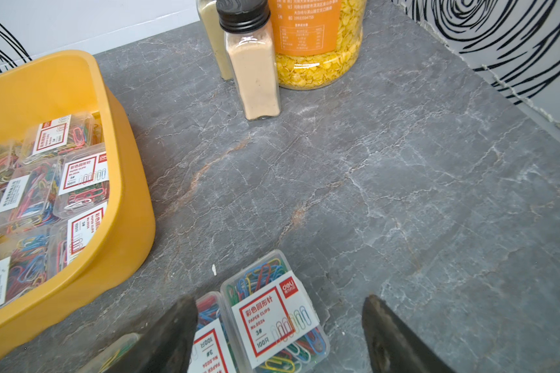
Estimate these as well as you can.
Which of the two, the jar located at column 316, row 28 or the yellow storage box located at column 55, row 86, is closer to the fingers of the gripper?

The jar.

